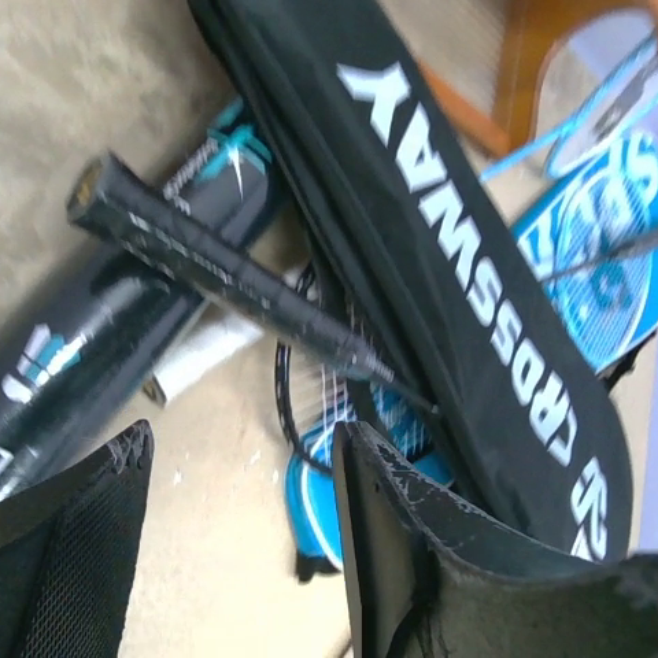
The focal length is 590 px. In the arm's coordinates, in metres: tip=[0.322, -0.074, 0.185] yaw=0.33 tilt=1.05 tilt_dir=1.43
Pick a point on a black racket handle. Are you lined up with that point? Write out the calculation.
Black racket handle: at (218, 267)
Spot straight below the gripper: (86, 407)
Gap right in the image ≈ 0.043 m
Gap up in the image ≈ 0.059 m
Image right, in the arm's axes = (cos(yaw), sin(yaw)) = (cos(0.33), sin(0.33)) = (0.946, 0.324)
Image up, in the arm's axes = (-sin(yaw), cos(yaw)) = (-0.324, 0.946)
Move = gap right × image right + gap up × image up = 0.043 × (0.946, 0.324) + 0.059 × (-0.324, 0.946) = (0.022, 0.070) m
New position = tip + move = (0.322, -0.074) + (0.022, 0.070) = (0.344, -0.004) m
Distance to move = √(0.022² + 0.070²) = 0.073 m
Lined up (within 0.02 m)? 0.073 ≥ 0.02, so no
